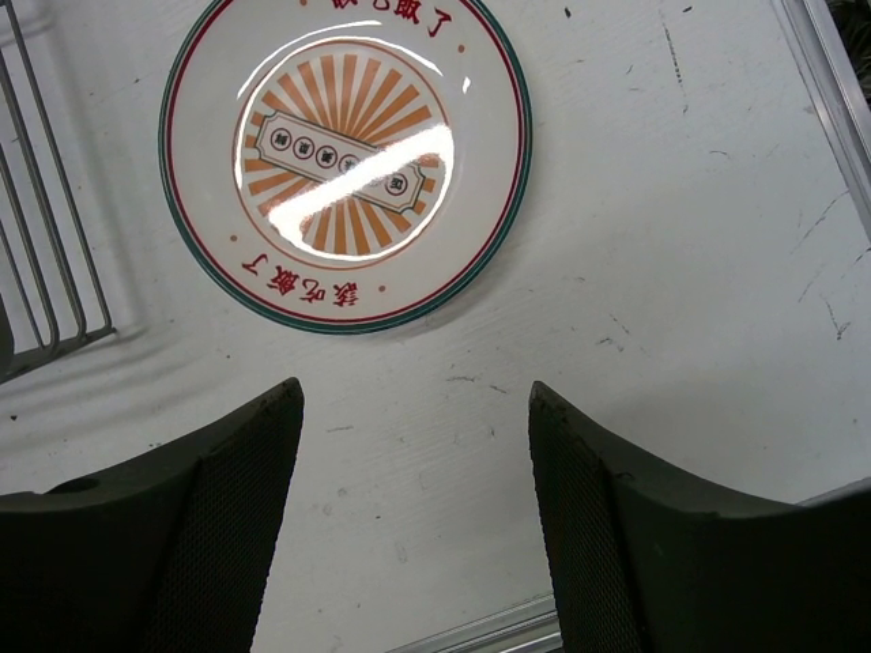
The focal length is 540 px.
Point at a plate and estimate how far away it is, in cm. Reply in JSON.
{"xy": [346, 139], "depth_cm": 29.3}
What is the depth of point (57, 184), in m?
0.327
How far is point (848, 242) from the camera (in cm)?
28.1
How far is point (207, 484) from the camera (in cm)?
8.8
